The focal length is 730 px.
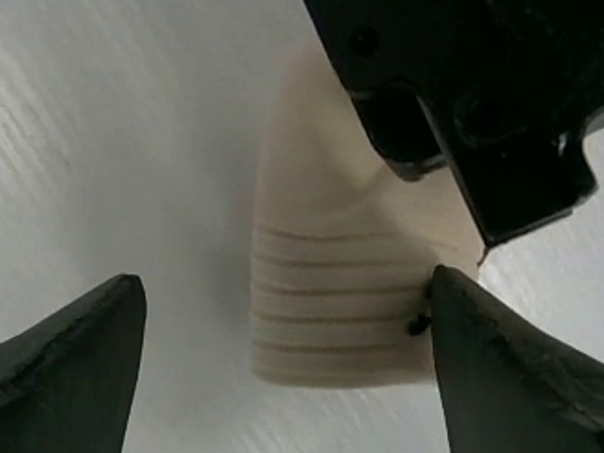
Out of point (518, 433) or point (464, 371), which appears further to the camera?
point (464, 371)

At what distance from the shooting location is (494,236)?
7.2 centimetres

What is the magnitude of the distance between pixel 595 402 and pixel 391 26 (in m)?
0.047

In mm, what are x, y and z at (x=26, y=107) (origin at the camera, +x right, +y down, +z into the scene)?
(-69, -30, 180)

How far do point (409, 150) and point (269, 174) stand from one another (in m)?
0.078

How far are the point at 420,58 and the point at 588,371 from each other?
0.046 metres

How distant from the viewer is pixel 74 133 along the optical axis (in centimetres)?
18.3

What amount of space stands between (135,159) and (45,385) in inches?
3.88

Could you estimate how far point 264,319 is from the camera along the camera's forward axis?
0.159 metres

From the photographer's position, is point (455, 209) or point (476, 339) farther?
point (455, 209)

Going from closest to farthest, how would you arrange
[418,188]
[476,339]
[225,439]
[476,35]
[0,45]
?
[476,35], [476,339], [418,188], [0,45], [225,439]

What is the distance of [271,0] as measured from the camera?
18.2 cm

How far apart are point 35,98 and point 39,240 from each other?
0.036 meters

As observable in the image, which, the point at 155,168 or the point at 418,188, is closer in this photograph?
the point at 418,188

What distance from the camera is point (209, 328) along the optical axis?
197 mm

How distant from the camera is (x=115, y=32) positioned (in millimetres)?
179

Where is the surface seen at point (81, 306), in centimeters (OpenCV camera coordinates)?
(-3.7, 1.3, 12.2)

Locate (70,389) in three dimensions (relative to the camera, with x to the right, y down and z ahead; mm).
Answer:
(-33, 23, 106)

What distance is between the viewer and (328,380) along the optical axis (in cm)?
15.9

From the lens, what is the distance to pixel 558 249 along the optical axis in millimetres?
205

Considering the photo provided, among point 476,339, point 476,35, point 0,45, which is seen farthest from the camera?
point 0,45

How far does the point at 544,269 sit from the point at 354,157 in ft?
0.275

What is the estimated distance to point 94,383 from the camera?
0.116m
